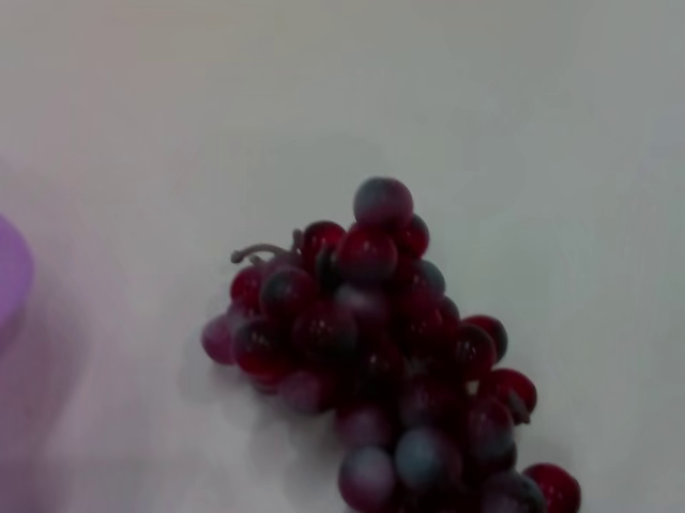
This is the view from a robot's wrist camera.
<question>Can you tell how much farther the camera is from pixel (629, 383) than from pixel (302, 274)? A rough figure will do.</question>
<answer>0.05 m</answer>
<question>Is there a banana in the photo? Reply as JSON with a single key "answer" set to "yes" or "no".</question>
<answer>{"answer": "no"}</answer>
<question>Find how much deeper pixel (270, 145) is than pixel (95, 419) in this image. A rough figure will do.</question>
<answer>0.08 m</answer>
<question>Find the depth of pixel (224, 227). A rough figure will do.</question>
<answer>0.29 m</answer>
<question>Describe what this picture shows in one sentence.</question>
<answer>A bunch of dark red and purple grapes with a short stem lies on a plain pale surface, with part of a rounded purple object at the left edge.</answer>
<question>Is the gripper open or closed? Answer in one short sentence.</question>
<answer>It can't be determined, because no gripper jaws are clearly visible.</answer>
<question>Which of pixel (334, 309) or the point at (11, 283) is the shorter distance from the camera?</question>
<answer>pixel (334, 309)</answer>
